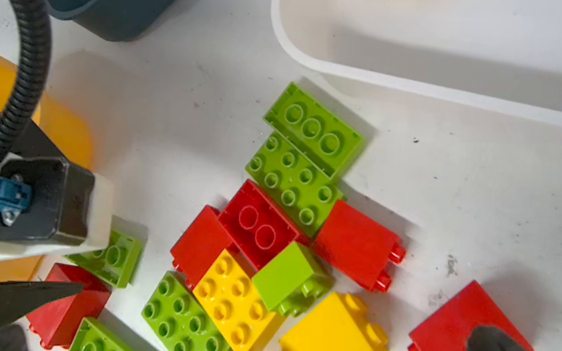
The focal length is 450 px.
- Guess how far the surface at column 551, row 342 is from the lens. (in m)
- Approx. 0.230 metres.
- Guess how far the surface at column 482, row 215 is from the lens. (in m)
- Approx. 0.252 metres.
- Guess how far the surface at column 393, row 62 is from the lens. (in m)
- Approx. 0.288 metres.
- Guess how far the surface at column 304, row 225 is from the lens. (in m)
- Approx. 0.279 metres.
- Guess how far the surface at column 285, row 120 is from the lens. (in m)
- Approx. 0.296 metres.
